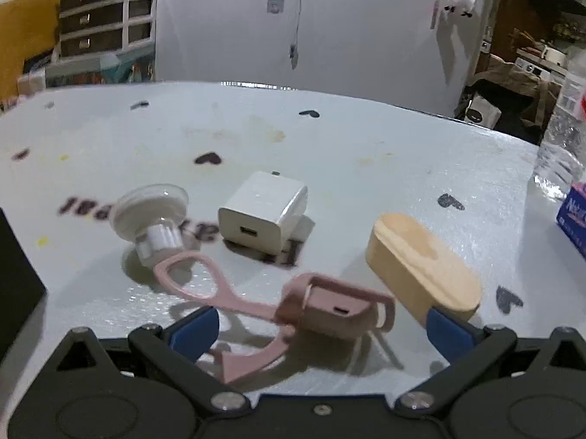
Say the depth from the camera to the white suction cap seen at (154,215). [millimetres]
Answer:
Roughly 172 mm.
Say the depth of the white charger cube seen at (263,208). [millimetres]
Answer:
Roughly 202 mm.
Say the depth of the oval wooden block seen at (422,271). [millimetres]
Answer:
Roughly 179 mm.
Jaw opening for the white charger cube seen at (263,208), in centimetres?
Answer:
Roughly 4.9 cm.
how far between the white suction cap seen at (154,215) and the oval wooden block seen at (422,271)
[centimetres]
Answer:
Looks like 16.0 cm.
